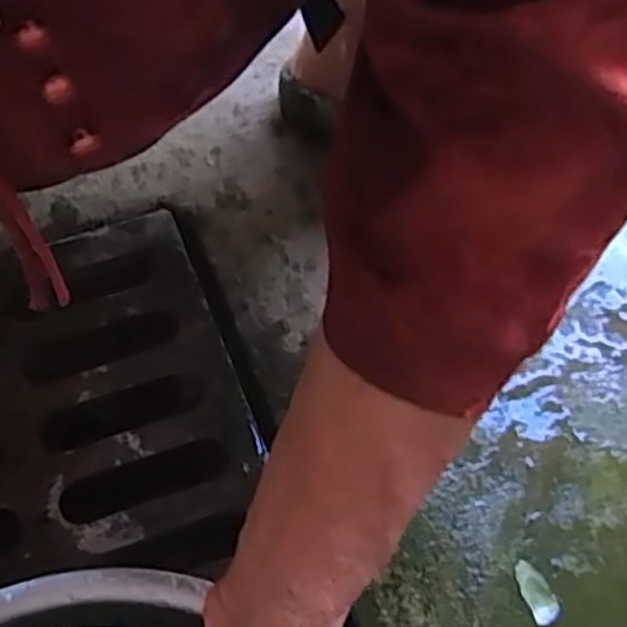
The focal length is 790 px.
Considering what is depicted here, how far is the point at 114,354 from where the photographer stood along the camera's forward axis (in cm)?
53.8

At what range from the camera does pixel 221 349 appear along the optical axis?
1.791ft

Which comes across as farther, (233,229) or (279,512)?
(233,229)

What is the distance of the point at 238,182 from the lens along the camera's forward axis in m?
0.623

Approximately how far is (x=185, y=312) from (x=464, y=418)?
31.2 cm

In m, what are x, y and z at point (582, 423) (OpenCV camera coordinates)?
(0.183, 0.078, 0.549)

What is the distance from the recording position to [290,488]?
29.7cm

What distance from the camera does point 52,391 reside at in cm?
52.2

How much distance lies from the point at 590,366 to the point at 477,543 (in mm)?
163

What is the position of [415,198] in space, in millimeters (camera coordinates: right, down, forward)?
(32, -36, 269)

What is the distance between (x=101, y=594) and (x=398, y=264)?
9.14 inches

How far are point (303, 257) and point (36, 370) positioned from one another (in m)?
0.206

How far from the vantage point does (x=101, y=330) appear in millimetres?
545

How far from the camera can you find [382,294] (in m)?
0.272

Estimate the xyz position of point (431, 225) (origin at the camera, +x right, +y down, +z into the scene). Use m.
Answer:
(0.037, -0.026, 0.265)

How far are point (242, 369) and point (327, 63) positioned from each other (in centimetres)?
22.3

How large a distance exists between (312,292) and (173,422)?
0.140 meters

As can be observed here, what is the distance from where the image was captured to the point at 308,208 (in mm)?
616

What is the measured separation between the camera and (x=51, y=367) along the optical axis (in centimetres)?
53.1
